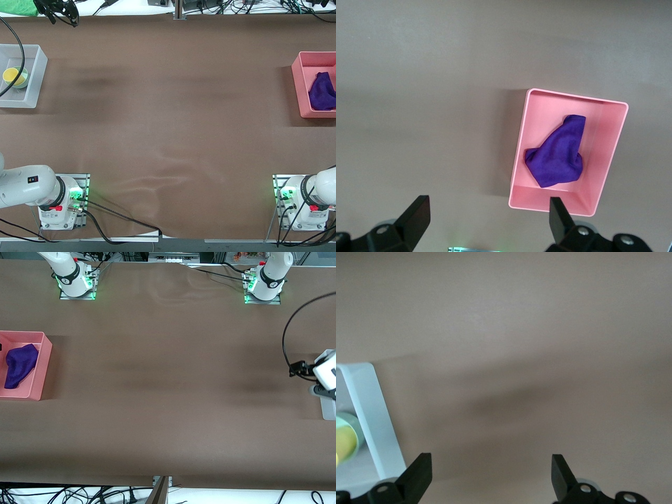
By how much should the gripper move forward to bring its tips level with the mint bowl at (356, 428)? 28.4 cm
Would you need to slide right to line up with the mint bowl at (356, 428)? no
